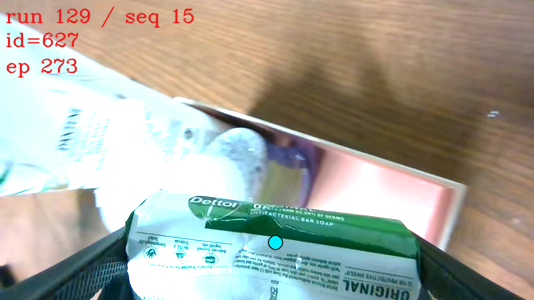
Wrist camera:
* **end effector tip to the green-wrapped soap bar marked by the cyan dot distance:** 2.4 cm
